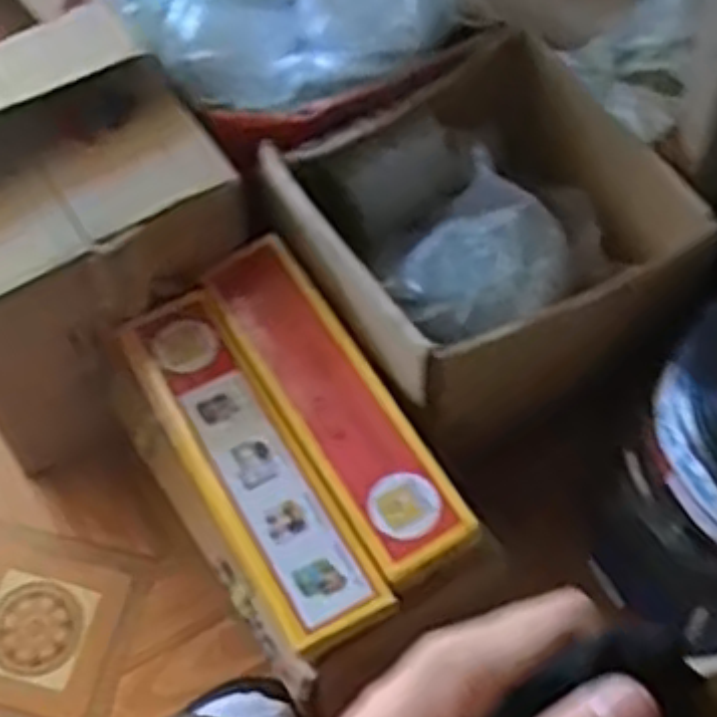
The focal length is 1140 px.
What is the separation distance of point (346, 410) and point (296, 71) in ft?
0.963

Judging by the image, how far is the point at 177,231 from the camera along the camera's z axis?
877 mm

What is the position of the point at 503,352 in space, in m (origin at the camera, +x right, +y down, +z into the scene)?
(0.104, -0.004, 0.831)

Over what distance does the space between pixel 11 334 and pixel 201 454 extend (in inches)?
6.71

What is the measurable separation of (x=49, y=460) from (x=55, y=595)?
0.117 metres

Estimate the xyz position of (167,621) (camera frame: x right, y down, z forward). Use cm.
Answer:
(-16.1, 22.1, 95.0)

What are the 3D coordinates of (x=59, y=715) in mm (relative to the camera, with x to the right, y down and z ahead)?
(-244, 291, 917)

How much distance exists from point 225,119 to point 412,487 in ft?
1.127

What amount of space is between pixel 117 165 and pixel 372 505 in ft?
1.114

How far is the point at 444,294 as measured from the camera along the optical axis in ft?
2.944

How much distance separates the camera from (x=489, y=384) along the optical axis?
0.865m

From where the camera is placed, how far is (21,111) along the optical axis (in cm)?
89.6

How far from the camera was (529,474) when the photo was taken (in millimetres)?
989

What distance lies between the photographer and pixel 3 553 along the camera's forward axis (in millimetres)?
975

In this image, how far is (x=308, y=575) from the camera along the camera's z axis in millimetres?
795

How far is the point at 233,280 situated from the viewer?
0.932m

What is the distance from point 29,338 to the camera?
857mm
